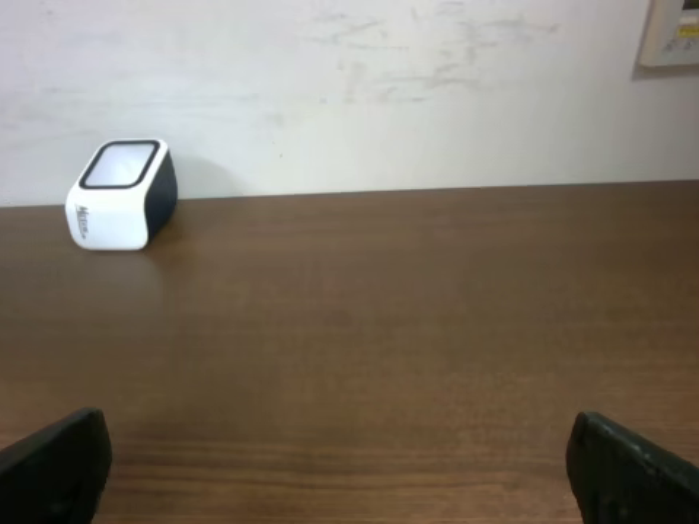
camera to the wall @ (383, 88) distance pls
~21.8 inches
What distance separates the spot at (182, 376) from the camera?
~13.4 inches
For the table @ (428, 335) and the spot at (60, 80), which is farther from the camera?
the spot at (60, 80)
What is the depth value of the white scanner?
~19.0 inches
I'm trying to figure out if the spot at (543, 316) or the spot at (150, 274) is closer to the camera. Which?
the spot at (543, 316)
